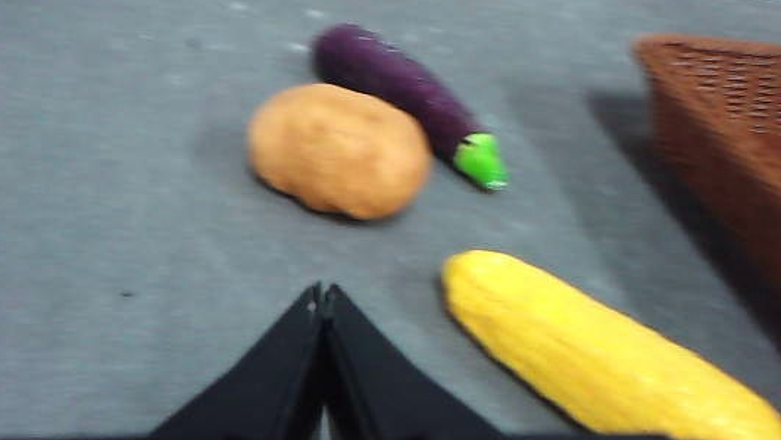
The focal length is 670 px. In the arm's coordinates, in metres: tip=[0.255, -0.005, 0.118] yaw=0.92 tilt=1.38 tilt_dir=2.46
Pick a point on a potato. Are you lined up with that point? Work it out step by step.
Potato: at (340, 150)
Where the gripper would land if lowered vertically: below the picture
Error right in the picture ~ 0.017 m
Error up in the picture ~ 0.165 m
Picture right, in the arm's axes = (cos(yaw), sin(yaw)) = (cos(0.92), sin(0.92)) = (0.606, 0.796)
Picture up, in the arm's axes = (-sin(yaw), cos(yaw)) = (-0.796, 0.606)
Move = error right * picture right + error up * picture up = 0.017 * (0.606, 0.796) + 0.165 * (-0.796, 0.606) = (-0.121, 0.114) m
Target = tip + move = (0.255, -0.005) + (-0.121, 0.114) = (0.134, 0.109) m
Distance to move = sqrt((-0.121)**2 + 0.114**2) = 0.166 m
Lined up (within 0.02 m)? 0.166 >= 0.02, so no
